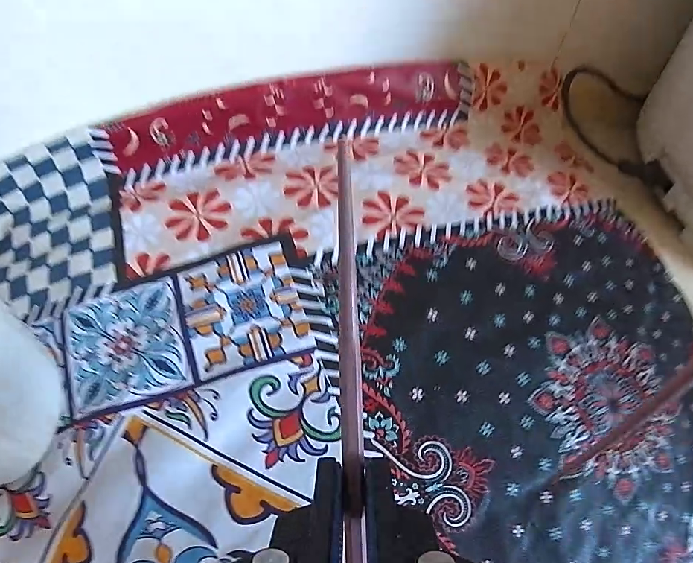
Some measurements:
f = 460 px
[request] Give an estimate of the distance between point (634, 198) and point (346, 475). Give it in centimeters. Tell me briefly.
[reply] Around 33.3 cm.
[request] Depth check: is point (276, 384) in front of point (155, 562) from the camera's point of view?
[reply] No
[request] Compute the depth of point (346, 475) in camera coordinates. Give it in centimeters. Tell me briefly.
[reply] Somewhere near 11.4 cm.
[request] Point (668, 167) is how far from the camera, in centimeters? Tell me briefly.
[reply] Approximately 28.9 cm.
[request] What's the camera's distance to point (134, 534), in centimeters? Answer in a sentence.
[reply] I'd say 16.1 cm.
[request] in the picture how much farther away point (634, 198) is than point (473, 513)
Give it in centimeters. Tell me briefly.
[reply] By about 13.7 cm.
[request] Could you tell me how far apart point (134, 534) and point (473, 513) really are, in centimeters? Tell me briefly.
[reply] Approximately 15.2 cm.
